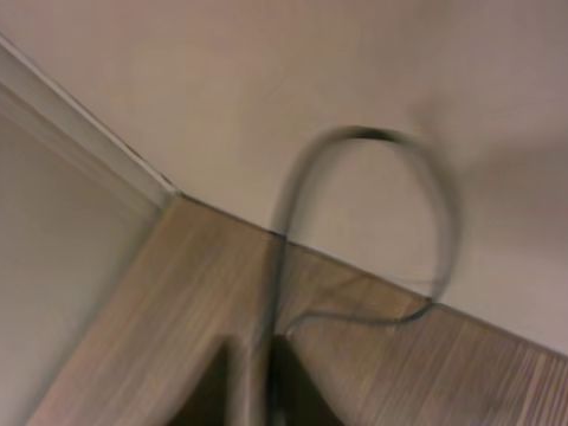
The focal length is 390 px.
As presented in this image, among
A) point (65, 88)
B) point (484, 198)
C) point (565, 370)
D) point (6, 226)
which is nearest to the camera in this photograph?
point (484, 198)

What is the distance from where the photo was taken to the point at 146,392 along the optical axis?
0.472 meters

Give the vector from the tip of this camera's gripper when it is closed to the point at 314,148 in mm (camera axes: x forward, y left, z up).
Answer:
(161, -26, 77)

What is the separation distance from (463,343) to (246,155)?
0.277m

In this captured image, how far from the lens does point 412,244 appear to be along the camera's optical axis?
314 millimetres

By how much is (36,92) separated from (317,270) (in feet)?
1.247

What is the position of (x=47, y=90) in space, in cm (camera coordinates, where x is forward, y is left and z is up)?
(41.0, 26.5, 13.8)

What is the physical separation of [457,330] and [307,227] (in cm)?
18.0

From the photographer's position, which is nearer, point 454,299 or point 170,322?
point 454,299

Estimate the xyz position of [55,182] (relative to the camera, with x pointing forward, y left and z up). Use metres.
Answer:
(0.462, 0.288, 0.038)

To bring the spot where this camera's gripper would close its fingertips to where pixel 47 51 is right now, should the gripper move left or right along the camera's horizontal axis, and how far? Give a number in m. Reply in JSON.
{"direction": "left", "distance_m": 0.206}

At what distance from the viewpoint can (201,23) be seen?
7.68 inches

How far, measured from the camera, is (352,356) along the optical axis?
0.412m

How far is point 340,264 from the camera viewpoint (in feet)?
1.510

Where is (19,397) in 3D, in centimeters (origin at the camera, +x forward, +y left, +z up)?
(51.5, 37.5, -26.1)

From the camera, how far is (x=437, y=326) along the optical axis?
39.8 centimetres

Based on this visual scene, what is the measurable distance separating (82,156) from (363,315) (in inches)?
15.67

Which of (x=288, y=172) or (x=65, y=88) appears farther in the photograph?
(x=65, y=88)

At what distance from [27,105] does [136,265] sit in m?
0.263

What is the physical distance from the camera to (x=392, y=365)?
15.56 inches

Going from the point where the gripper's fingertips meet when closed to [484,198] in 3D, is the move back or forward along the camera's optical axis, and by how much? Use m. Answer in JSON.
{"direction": "forward", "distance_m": 0.119}

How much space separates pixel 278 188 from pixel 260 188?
2.8 cm

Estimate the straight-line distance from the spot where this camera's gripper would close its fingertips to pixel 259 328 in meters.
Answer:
0.380

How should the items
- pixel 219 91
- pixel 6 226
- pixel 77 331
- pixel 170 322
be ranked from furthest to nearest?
pixel 77 331
pixel 170 322
pixel 6 226
pixel 219 91

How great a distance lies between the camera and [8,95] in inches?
15.38

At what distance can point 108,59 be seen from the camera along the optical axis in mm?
285

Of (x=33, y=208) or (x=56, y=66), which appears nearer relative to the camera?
(x=56, y=66)
